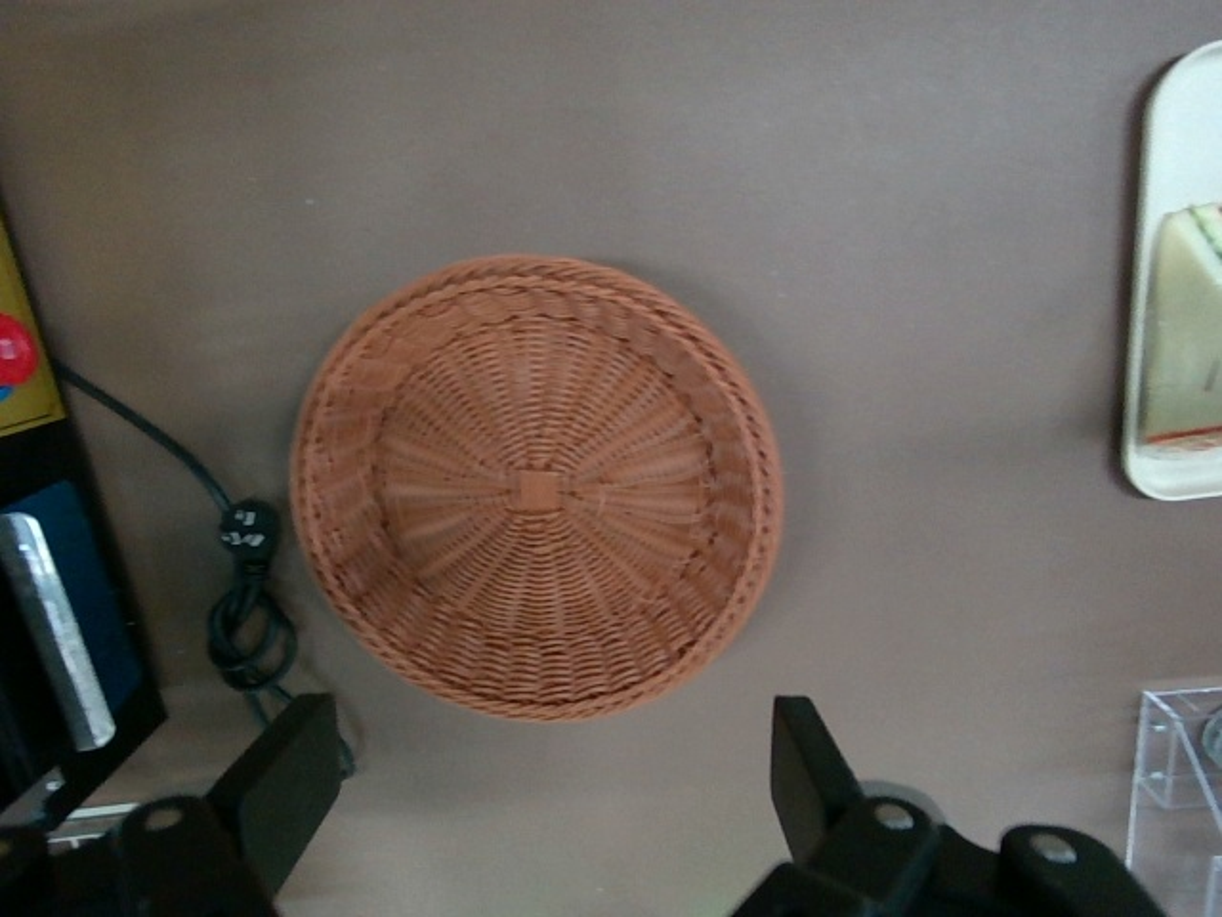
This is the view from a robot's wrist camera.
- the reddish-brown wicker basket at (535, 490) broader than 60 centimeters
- no
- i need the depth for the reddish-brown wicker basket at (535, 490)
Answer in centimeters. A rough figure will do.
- 47 centimeters
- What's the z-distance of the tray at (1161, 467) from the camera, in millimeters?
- 471 millimeters
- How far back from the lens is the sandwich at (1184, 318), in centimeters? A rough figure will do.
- 42 centimeters
